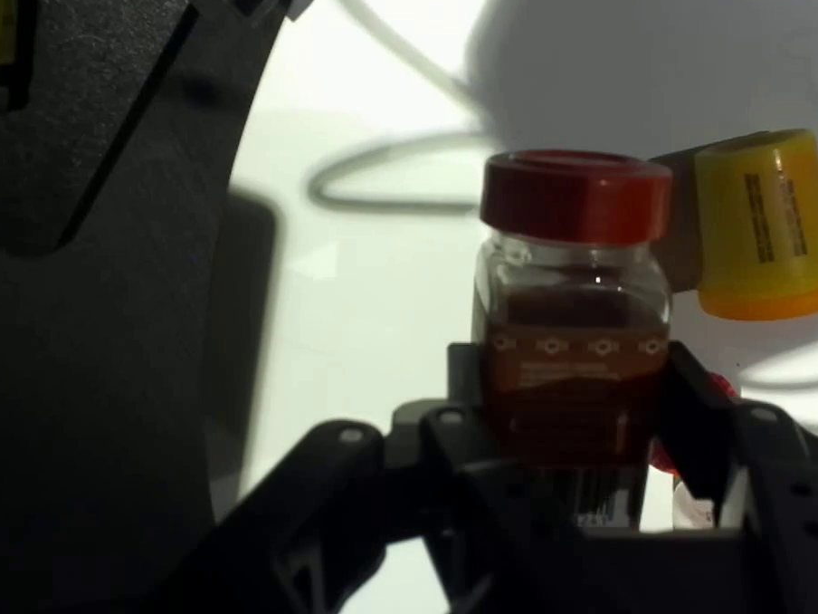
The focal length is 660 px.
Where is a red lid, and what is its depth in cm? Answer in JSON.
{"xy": [565, 196], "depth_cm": 14.1}
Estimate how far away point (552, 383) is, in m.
0.147
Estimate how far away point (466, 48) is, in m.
0.242
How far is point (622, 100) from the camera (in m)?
0.242
